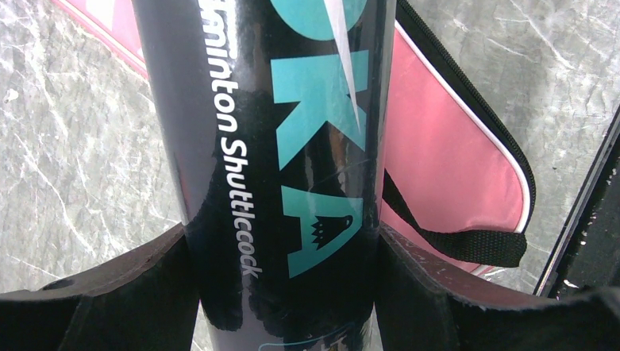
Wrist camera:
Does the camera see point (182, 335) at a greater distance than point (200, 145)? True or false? True.
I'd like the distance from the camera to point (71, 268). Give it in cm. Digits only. 28.5
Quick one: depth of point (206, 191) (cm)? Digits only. 8.9
